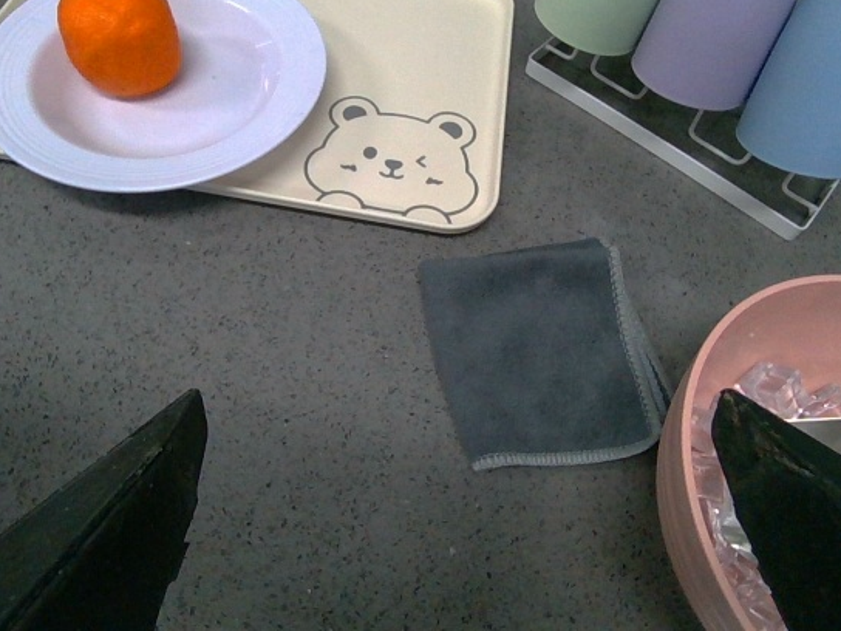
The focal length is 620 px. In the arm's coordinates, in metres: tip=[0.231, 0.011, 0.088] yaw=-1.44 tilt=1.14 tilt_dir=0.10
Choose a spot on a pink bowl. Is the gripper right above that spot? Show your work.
Pink bowl: pixel (821, 325)
Going straight down, the gripper lands at: (380, 591)
Offset right in the picture ≈ 0.205 m
Offset up in the picture ≈ 0.107 m
Picture right, in the arm's axes = (cos(yaw), sin(yaw)) = (cos(-1.44), sin(-1.44)) = (0.130, -0.991)
Picture up, in the arm's axes = (-sin(yaw), cos(yaw)) = (0.991, 0.130)
Move = offset right × picture right + offset up × picture up = 0.205 × (0.130, -0.991) + 0.107 × (0.991, 0.130) = (0.133, -0.189) m
Goal = tip + move = (0.231, 0.011) + (0.133, -0.189) = (0.364, -0.178) m
Length of the move = √(0.133² + (-0.189)²) = 0.231 m
Lined up (within 0.02 m)? 0.231 ≥ 0.02, so no
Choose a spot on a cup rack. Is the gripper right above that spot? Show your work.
Cup rack: pixel (691, 139)
Going straight down, the gripper lands at: (380, 591)
Offset right in the picture ≈ 0.216 m
Offset up in the picture ≈ 0.289 m
Picture right, in the arm's axes = (cos(yaw), sin(yaw)) = (cos(-1.44), sin(-1.44)) = (0.130, -0.991)
Picture up, in the arm's axes = (-sin(yaw), cos(yaw)) = (0.991, 0.130)
Move = offset right × picture right + offset up × picture up = 0.216 × (0.130, -0.991) + 0.289 × (0.991, 0.130) = (0.314, -0.176) m
Goal = tip + move = (0.231, 0.011) + (0.314, -0.176) = (0.545, -0.165) m
Length of the move = √(0.314² + (-0.176)²) = 0.360 m
Lined up (within 0.02 m)? 0.360 ≥ 0.02, so no
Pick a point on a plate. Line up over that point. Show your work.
Plate: pixel (251, 78)
Going straight down, the gripper lands at: (380, 591)
Offset right in the picture ≈ -0.100 m
Offset up in the picture ≈ 0.321 m
Picture right, in the arm's axes = (cos(yaw), sin(yaw)) = (cos(-1.44), sin(-1.44)) = (0.130, -0.991)
Picture up, in the arm's axes = (-sin(yaw), cos(yaw)) = (0.991, 0.130)
Move = offset right × picture right + offset up × picture up = -0.100 × (0.130, -0.991) + 0.321 × (0.991, 0.130) = (0.305, 0.141) m
Goal = tip + move = (0.231, 0.011) + (0.305, 0.141) = (0.536, 0.152) m
Length of the move = √(0.305² + 0.141²) = 0.336 m
Already lined up (within 0.02 m)? 0.336 ≥ 0.02, so no
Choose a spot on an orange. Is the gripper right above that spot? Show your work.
Orange: pixel (118, 27)
Going straight down, the gripper lands at: (380, 591)
Offset right in the picture ≈ -0.169 m
Offset up in the picture ≈ 0.290 m
Picture right, in the arm's axes = (cos(yaw), sin(yaw)) = (cos(-1.44), sin(-1.44)) = (0.130, -0.991)
Picture up, in the arm's axes = (-sin(yaw), cos(yaw)) = (0.991, 0.130)
Move = offset right × picture right + offset up × picture up = -0.169 × (0.130, -0.991) + 0.290 × (0.991, 0.130) = (0.265, 0.205) m
Goal = tip + move = (0.231, 0.011) + (0.265, 0.205) = (0.496, 0.216) m
Length of the move = √(0.265² + 0.205²) = 0.335 m
Lined up (within 0.02 m)? 0.335 ≥ 0.02, so no
